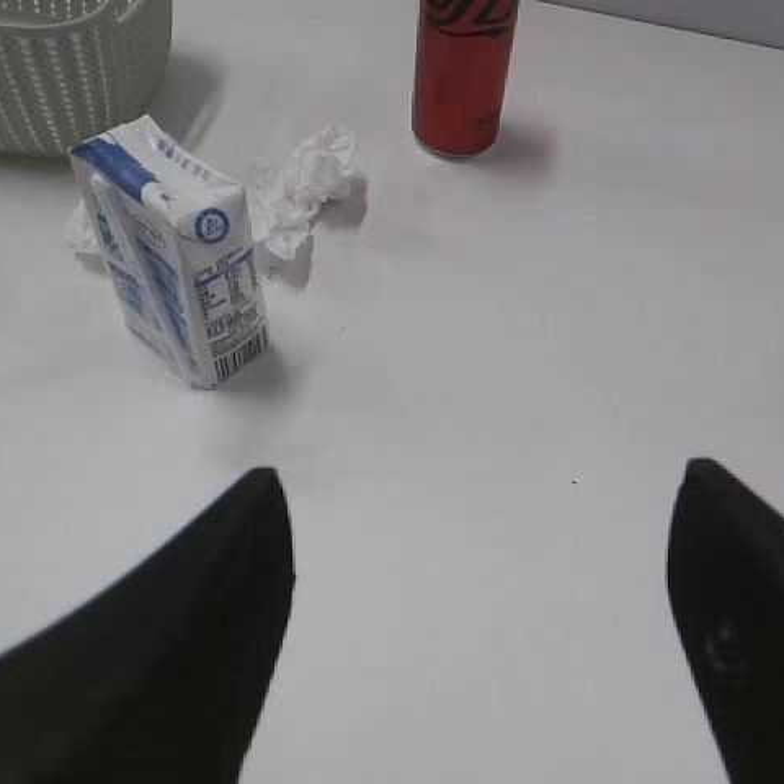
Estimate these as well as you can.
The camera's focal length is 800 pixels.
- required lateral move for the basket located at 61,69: Left
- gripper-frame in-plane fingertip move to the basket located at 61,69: Left 196mm / up 41mm
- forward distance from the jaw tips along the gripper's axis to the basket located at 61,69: 312mm
